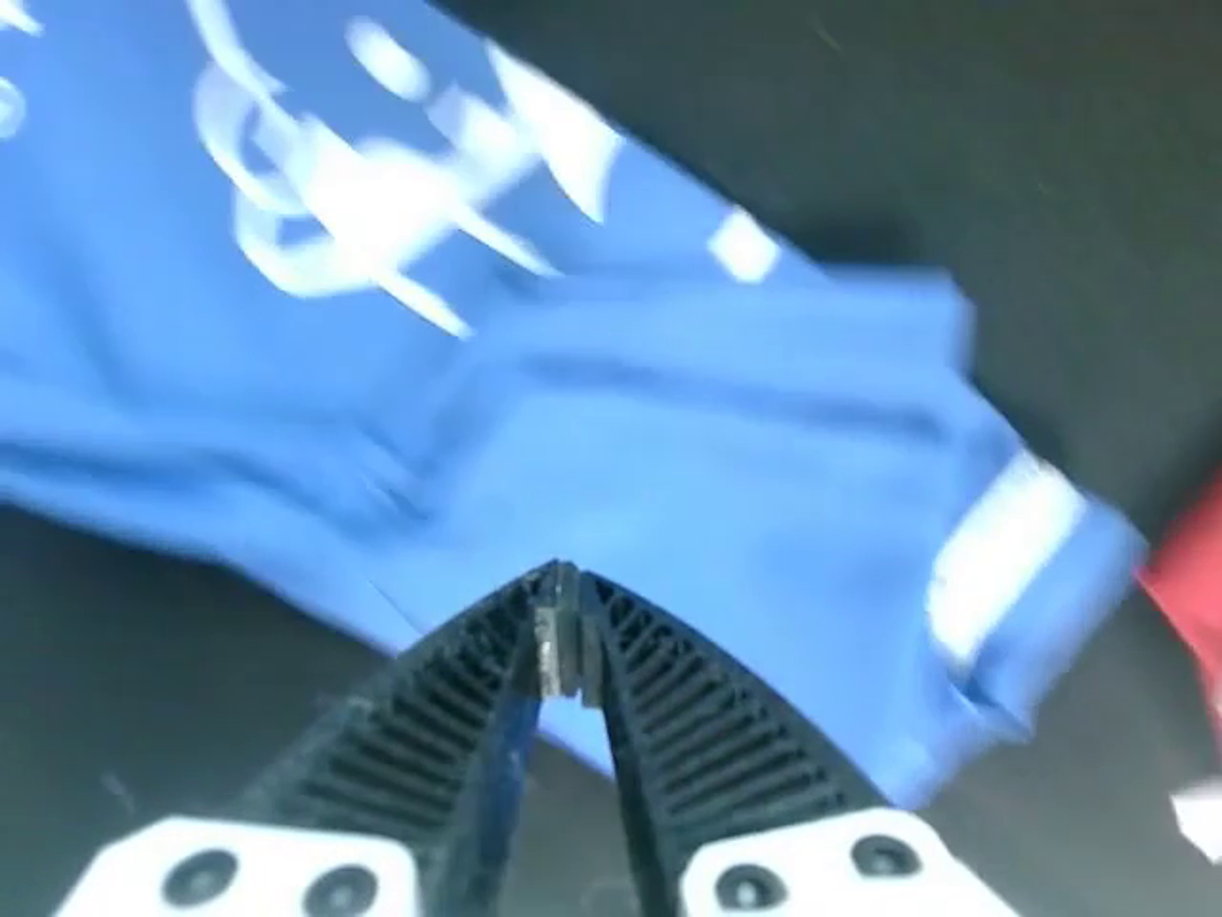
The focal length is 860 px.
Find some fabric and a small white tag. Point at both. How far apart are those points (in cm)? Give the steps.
Fabric: pixel (379, 335), depth ≈ 19.4 cm
Small white tag: pixel (1028, 511), depth ≈ 20.8 cm
Difference across the image ≈ 15.8 cm
Depth difference = 20.8 - 19.4 = 1.4 cm
Straight-line distance = sqrt(difference across the image^2 + depth difference^2) = sqrt(15.8^2 + 1.4^2) = 15.9 cm
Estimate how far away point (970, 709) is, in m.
0.216
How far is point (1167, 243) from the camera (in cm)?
19.9
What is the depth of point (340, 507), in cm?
20.1
